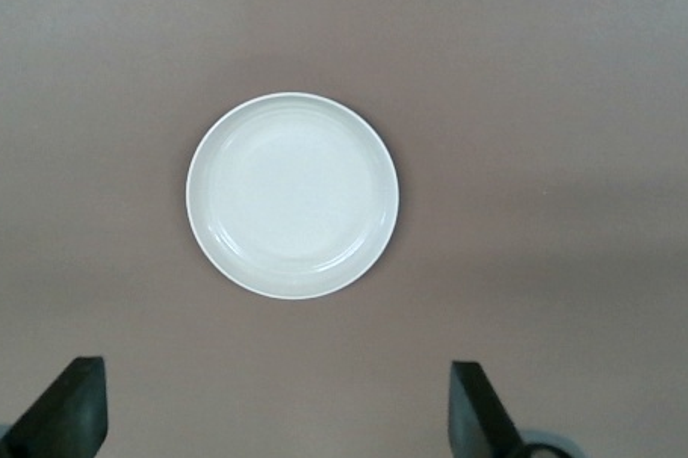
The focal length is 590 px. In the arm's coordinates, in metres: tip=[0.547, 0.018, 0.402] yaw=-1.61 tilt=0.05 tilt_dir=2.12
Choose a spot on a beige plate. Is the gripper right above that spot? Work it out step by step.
Beige plate: at (291, 195)
Where the gripper would land: (324, 162)
Offset right in the image: about -0.034 m
Offset up in the image: about -0.032 m
Image right, in the arm's axes = (cos(yaw), sin(yaw)) = (cos(-1.61), sin(-1.61)) = (-0.039, -0.999)
Image up, in the arm's axes = (-sin(yaw), cos(yaw)) = (0.999, -0.039)
Move = offset right * image right + offset up * image up = -0.034 * (-0.039, -0.999) + (-0.032) * (0.999, -0.039) = (-0.031, 0.035) m
Target = tip + move = (0.547, 0.018) + (-0.031, 0.035) = (0.516, 0.053) m
Distance to move = sqrt((-0.031)^2 + 0.035^2) = 0.047 m
Lined up (within 0.02 m)? 0.047 >= 0.02, so no
